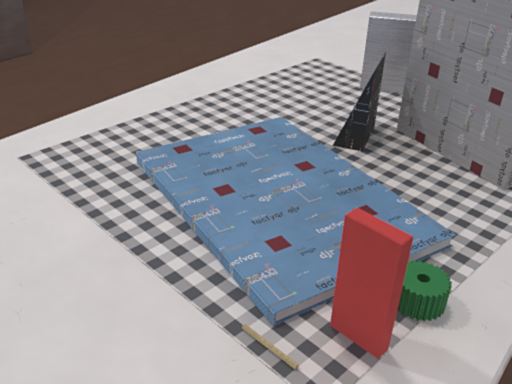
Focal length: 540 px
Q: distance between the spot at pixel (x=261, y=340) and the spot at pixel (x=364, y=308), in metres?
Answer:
0.07 m
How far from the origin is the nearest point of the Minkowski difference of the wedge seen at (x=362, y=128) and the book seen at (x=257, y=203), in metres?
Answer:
0.02 m
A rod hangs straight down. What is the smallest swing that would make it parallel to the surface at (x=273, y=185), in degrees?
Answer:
90 deg
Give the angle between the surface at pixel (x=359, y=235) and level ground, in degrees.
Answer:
90 deg
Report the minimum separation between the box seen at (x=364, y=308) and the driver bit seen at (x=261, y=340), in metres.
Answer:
0.04 m
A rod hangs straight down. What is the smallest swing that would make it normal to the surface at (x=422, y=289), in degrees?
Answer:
1 deg
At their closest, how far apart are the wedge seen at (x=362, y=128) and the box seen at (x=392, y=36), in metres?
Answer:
0.11 m
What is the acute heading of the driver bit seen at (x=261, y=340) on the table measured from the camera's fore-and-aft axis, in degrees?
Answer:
46 deg
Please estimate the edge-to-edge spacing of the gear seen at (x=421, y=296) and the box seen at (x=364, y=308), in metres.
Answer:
0.03 m
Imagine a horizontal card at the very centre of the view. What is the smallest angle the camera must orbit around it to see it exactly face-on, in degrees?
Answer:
57 deg
